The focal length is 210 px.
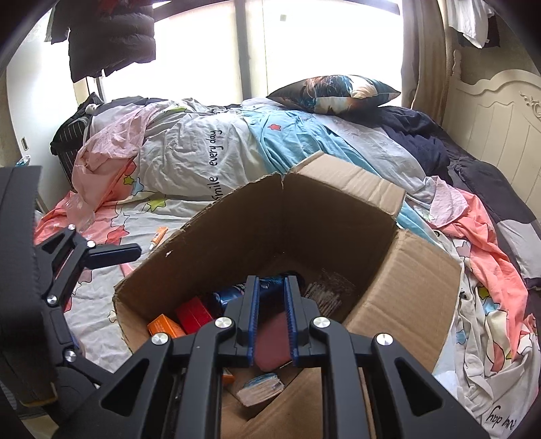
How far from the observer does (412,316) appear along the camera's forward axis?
115 mm

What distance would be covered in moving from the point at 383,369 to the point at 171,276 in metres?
0.201

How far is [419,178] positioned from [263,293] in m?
0.465

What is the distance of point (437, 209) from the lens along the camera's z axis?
0.377 metres

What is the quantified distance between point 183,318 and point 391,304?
0.205 meters

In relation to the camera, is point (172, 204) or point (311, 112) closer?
point (172, 204)

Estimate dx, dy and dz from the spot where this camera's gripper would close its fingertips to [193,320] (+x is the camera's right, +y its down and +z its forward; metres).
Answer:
(-0.085, 0.060, 0.069)

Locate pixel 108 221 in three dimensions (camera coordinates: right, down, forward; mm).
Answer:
(-454, -27, 450)

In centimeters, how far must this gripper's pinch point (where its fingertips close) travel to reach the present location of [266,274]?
19.2

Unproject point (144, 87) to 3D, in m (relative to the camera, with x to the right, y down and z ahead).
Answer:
(-0.839, -0.953, 0.935)

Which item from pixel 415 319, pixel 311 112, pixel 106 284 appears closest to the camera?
pixel 415 319

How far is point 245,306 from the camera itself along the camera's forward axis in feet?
0.296

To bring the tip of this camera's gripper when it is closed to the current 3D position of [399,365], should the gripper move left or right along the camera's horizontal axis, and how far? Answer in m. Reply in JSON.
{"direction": "right", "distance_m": 0.045}

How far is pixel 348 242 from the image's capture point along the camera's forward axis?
243 millimetres

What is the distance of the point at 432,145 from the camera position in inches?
16.98

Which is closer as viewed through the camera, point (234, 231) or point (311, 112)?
point (234, 231)

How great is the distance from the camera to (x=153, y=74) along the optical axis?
2.889 ft

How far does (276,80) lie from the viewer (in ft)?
3.237

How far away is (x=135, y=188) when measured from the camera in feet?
1.589

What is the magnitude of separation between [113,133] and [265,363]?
0.697 metres

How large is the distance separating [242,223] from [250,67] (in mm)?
1166

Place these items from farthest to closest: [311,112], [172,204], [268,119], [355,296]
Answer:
[311,112] → [268,119] → [172,204] → [355,296]

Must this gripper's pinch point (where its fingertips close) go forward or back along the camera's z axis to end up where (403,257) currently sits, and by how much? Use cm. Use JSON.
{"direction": "forward", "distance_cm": 2.1}

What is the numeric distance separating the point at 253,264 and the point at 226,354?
0.782ft

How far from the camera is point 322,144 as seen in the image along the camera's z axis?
0.460 m

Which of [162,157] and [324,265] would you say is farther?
[162,157]

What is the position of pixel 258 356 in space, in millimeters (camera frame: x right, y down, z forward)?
(-15, 147, 212)
